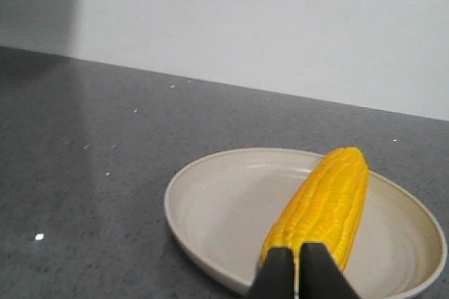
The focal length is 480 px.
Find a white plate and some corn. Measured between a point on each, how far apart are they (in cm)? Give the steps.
White plate: pixel (228, 196), depth ≈ 36.2 cm
Corn: pixel (322, 212), depth ≈ 29.2 cm
Difference in the image plane ≈ 6.7 cm
Depth difference = 36.2 - 29.2 = 7.0 cm
Total distance = √(difference in the image plane² + depth difference²) = √(6.7² + 7.0²) = 9.7 cm
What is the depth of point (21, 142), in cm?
39.6
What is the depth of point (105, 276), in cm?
27.1
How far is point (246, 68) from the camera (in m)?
0.65
